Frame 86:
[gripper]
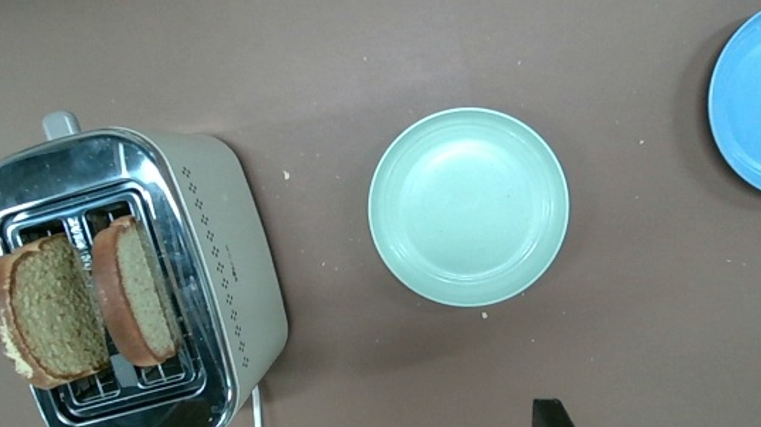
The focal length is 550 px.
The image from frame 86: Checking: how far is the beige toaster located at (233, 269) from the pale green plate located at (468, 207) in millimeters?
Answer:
239
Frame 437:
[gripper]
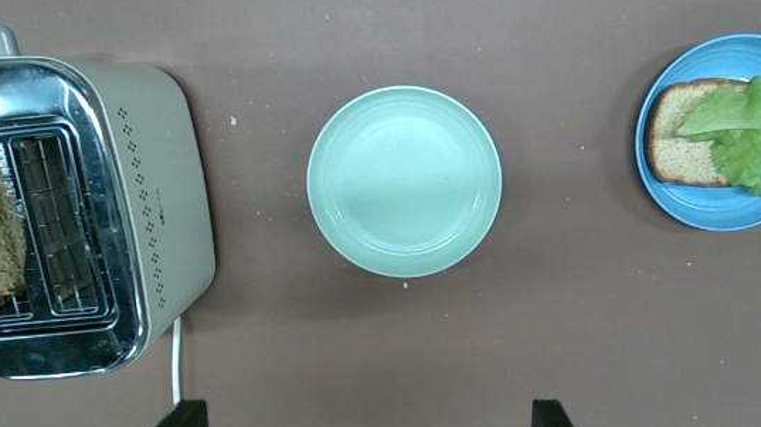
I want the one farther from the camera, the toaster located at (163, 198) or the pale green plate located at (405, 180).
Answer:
pale green plate
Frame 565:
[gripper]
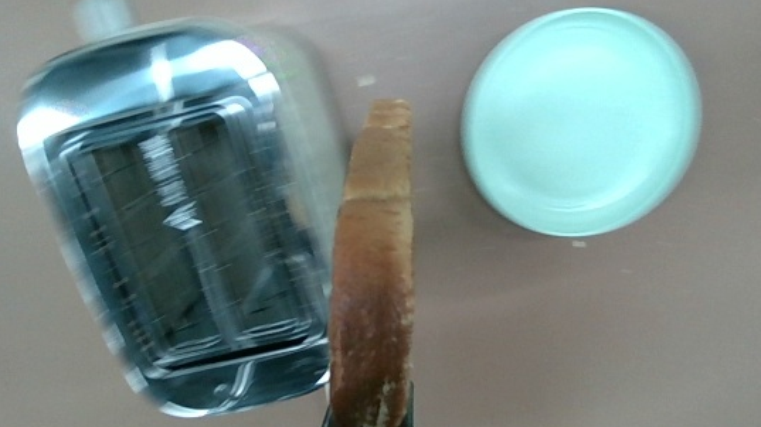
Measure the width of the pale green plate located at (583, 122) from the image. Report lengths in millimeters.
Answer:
209
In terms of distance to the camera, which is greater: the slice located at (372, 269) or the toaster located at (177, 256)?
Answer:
toaster
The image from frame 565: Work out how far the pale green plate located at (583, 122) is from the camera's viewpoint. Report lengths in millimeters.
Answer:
493
